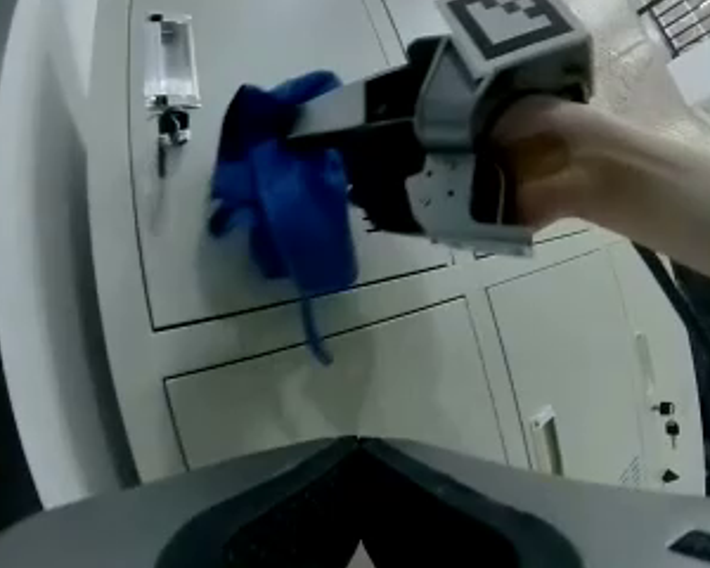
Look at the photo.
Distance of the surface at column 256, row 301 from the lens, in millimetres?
Approximately 250 mm

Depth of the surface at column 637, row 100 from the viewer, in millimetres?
Approximately 2190 mm

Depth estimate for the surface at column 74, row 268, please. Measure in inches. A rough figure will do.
Approximately 8 in

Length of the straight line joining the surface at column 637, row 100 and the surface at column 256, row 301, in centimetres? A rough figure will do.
Approximately 338 cm

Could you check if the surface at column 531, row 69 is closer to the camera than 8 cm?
No

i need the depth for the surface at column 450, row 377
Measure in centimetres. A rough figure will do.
Approximately 31 cm

